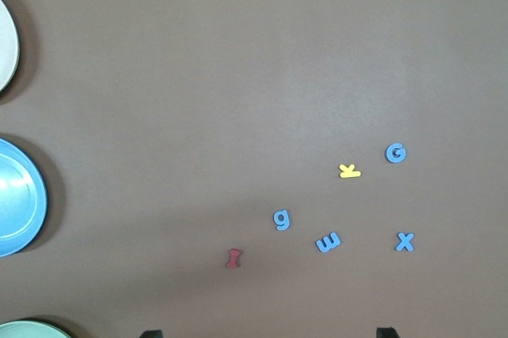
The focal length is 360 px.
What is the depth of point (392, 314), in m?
0.637
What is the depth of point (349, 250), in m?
0.619
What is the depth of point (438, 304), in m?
0.636
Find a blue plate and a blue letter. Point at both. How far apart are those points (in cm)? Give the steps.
Blue plate: at (20, 191), depth: about 57.7 cm
Blue letter: at (281, 215), depth: about 60.2 cm
Difference across the image: about 42.3 cm
Depth difference = 60.2 - 57.7 = 2.5 cm
Distance = sqrt(difference across the image^2 + depth difference^2) = sqrt(42.3^2 + 2.5^2) = 42.4 cm
